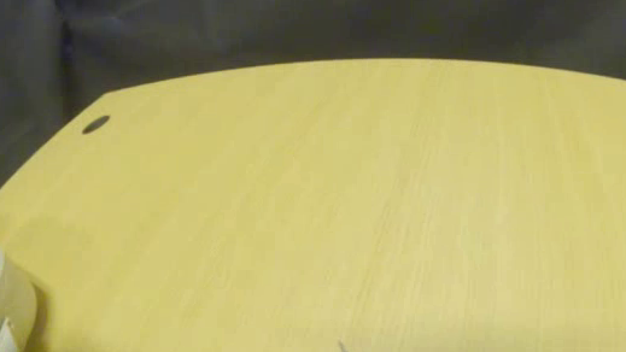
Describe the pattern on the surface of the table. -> Fine streaks of wood grain
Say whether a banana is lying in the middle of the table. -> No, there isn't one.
Check whether the distance from the camera to the light wooden table at (443, 204) exceeds 17 cm. Reply YES or NO. -> YES
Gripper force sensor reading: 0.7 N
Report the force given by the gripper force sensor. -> The gripper force sensor reads 0.7 N.
Checking: how far is point (600, 301) from my camera right now? Tell me briefly. -> 16.2 cm or so.
What's the distance to point (150, 254) from the camera position? Tell me briefly. -> About 29.1 cm from the camera.
At what distance from the camera does point (467, 254) appear? Tell me briefly. -> Close to 21.5 cm.
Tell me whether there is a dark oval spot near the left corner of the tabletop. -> Yes, there is a dark oval spot near the tabletop's left corner.
